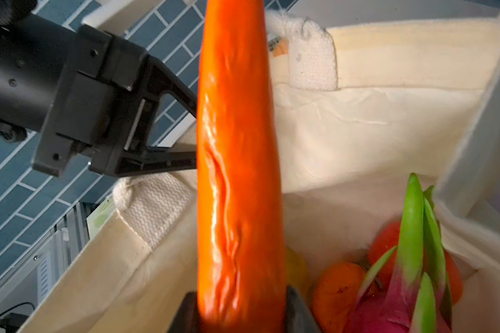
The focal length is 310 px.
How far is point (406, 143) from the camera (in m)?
0.184
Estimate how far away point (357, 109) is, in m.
0.179
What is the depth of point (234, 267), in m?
0.069
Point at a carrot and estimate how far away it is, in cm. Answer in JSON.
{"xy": [241, 246], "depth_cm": 7.0}
